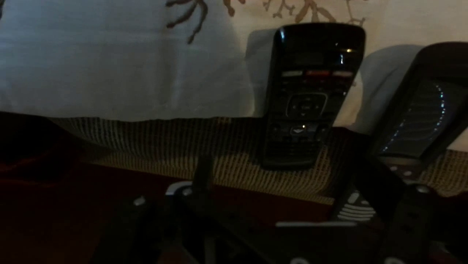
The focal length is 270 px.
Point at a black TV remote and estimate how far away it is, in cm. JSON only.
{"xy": [317, 53], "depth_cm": 15.0}
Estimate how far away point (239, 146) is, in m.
0.265
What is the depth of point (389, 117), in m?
0.194
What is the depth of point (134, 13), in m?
0.165
